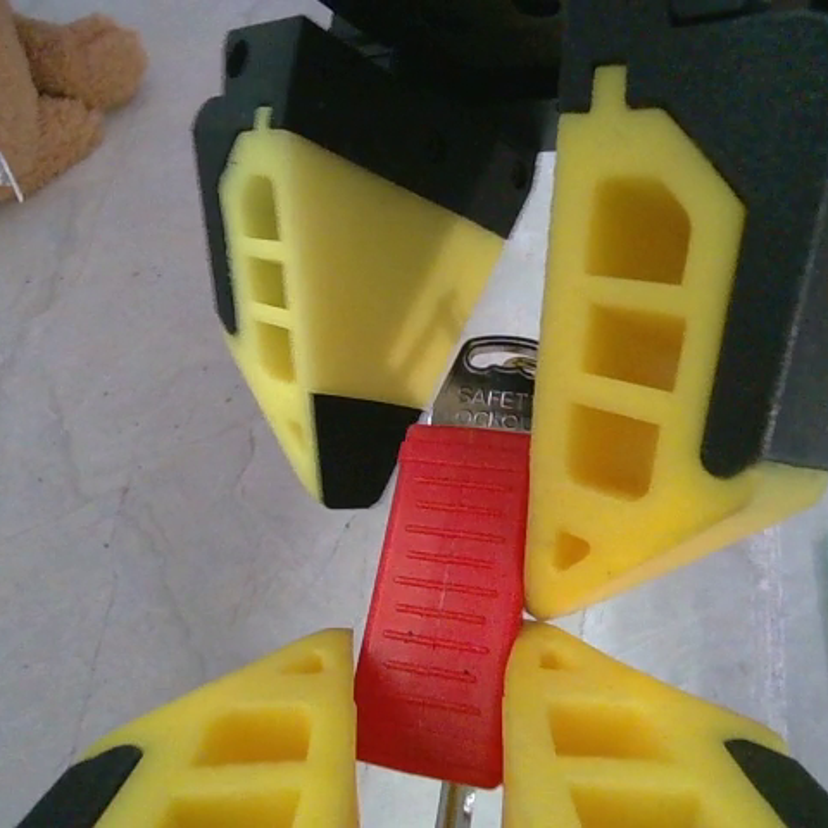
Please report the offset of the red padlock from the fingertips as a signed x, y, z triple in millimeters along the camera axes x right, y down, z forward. (2, -15, -5)
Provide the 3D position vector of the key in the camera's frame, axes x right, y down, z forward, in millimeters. (11, -4, 107)
